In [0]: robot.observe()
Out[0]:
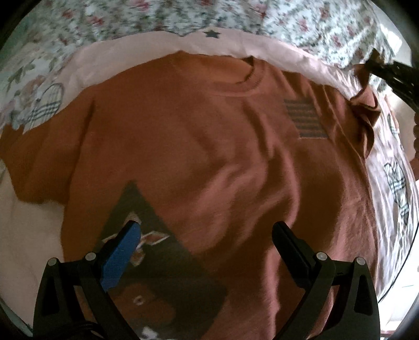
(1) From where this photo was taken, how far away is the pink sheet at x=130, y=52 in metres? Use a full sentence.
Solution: The depth of the pink sheet at x=130, y=52 is 0.234 m.
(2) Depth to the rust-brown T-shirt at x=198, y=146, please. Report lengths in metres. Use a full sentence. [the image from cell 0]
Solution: The camera is separated from the rust-brown T-shirt at x=198, y=146 by 0.194 m.
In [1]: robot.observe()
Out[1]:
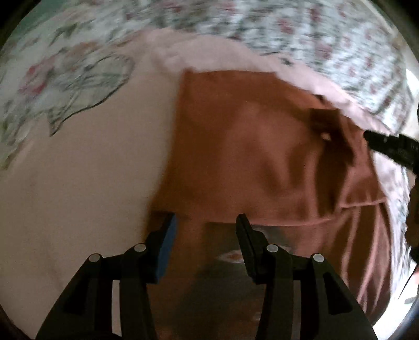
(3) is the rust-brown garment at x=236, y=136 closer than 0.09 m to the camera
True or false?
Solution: False
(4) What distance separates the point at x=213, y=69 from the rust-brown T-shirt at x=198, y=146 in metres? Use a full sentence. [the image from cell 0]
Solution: Taking depth into account, the point at x=213, y=69 and the rust-brown T-shirt at x=198, y=146 are 0.155 m apart.
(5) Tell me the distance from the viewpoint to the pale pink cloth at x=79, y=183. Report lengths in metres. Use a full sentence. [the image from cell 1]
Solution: The pale pink cloth at x=79, y=183 appears at a camera distance of 0.141 m.
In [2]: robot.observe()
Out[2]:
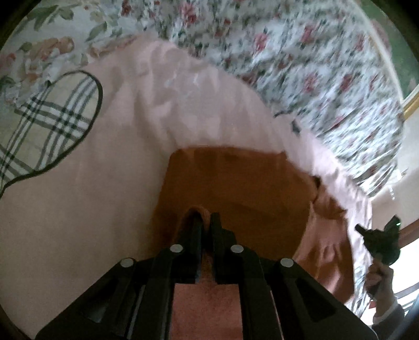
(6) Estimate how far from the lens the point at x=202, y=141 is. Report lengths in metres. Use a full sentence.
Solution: The point at x=202, y=141 lies at roughly 0.189 m from the camera.
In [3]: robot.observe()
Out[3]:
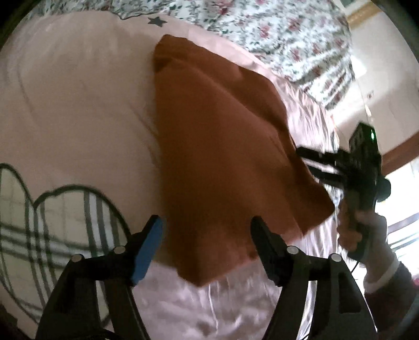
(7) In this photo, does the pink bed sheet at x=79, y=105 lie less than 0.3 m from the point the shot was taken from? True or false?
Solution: True
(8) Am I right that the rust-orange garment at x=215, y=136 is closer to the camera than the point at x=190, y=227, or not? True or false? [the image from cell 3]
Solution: False
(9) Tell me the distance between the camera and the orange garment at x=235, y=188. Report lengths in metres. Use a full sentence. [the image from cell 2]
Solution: The orange garment at x=235, y=188 appears at a camera distance of 0.179 m.
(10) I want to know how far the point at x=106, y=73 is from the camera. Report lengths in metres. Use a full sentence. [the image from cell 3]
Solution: In camera coordinates, the point at x=106, y=73 has a depth of 0.143 m.
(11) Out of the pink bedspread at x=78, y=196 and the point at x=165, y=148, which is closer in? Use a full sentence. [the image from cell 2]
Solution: The nearer to the camera, of the pink bedspread at x=78, y=196 and the point at x=165, y=148, is the pink bedspread at x=78, y=196.
